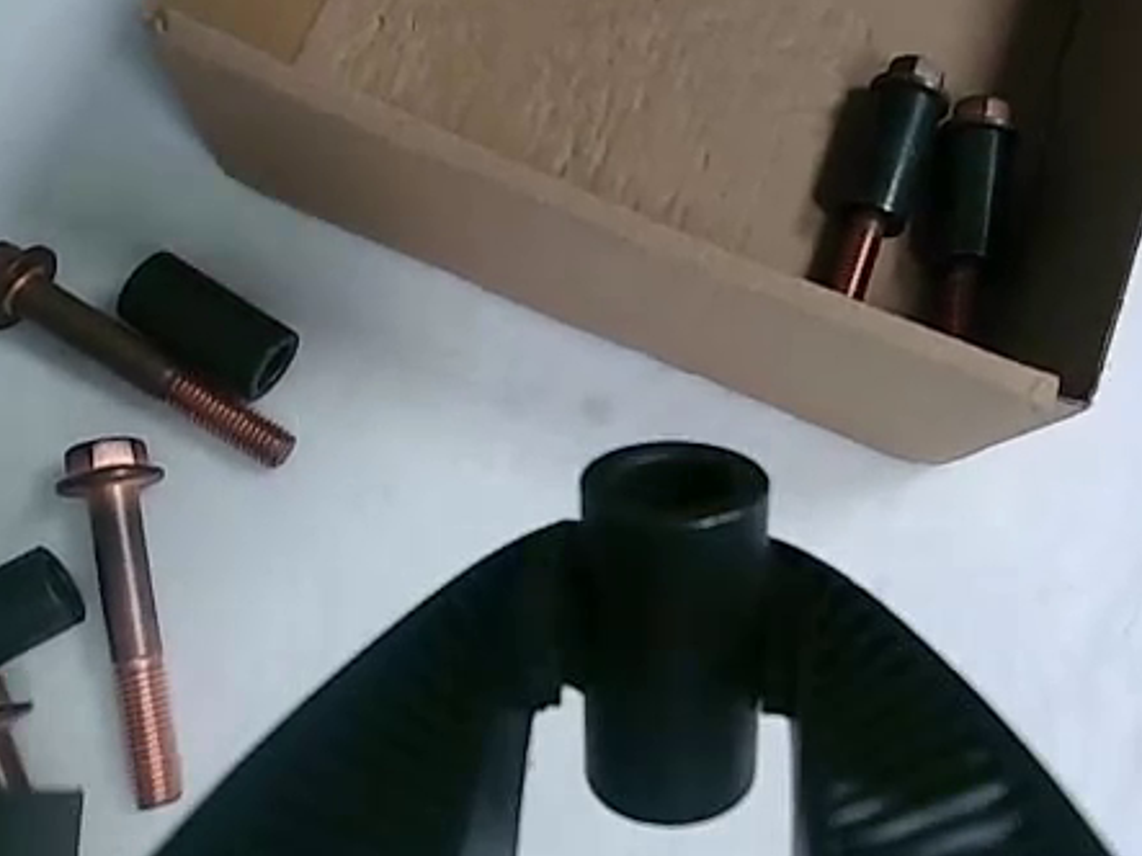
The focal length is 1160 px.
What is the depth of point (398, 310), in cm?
27.2
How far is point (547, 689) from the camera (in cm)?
12.0
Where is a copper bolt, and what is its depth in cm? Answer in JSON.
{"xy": [112, 467], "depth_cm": 23.9}
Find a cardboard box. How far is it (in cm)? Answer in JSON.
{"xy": [576, 117], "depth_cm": 28.8}
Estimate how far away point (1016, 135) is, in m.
0.29
